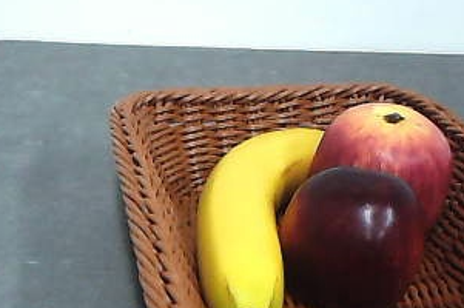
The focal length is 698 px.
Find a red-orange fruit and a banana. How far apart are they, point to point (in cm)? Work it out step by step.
Red-orange fruit: pixel (384, 143), depth ≈ 34.7 cm
Banana: pixel (244, 228), depth ≈ 32.7 cm
Gap across the image ≈ 8.3 cm
Depth gap = 34.7 − 32.7 = 2.0 cm
Straight-line distance = √(gap across the image² + depth gap²) = √(8.3² + 2.0²) = 8.5 cm
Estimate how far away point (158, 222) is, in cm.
30.4
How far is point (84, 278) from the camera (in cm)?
37.6
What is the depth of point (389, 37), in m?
0.752
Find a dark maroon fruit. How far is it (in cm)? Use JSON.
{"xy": [352, 241], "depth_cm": 30.7}
